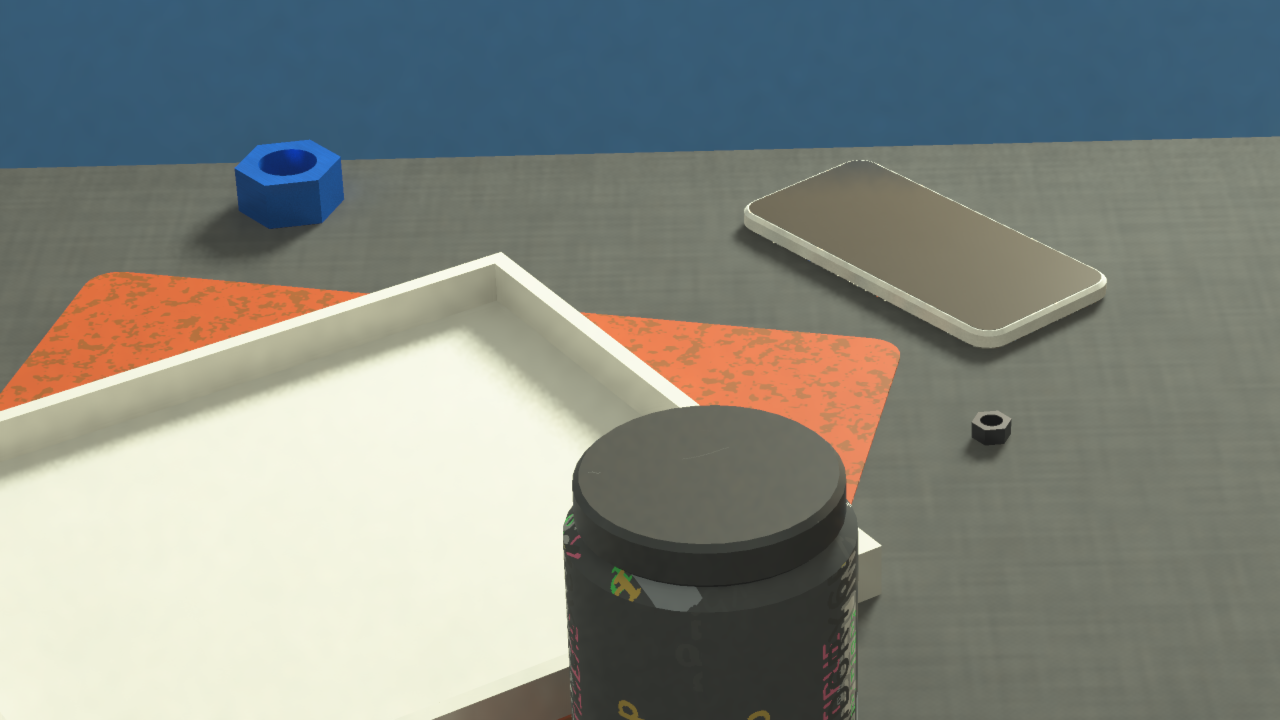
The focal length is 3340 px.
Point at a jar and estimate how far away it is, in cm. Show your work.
Position in the image: (711, 571)
Endpoints: (564, 562), (857, 562)
Size in pixels = 857 − 564 = 293 px
True size ≈ 8.7 cm
Distance from the camera = focal length × true size / size in pixels = 3340 × 8.7 / 293 = 99.2 cm
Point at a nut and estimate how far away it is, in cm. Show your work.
Position in the image: (289, 184)
Endpoints: (237, 189), (342, 178)
Size in pixels = √((342 − 237)² + (189 − 178)²) = 106 px
True size ≈ 4.4 cm
Distance from the camera = focal length × true size / size in pixels = 3340 × 4.4 / 106 = 138.6 cm
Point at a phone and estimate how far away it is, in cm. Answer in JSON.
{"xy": [926, 253], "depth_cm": 133.2}
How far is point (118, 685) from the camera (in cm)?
110.2
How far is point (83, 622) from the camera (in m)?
1.134
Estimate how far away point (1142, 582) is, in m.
1.141
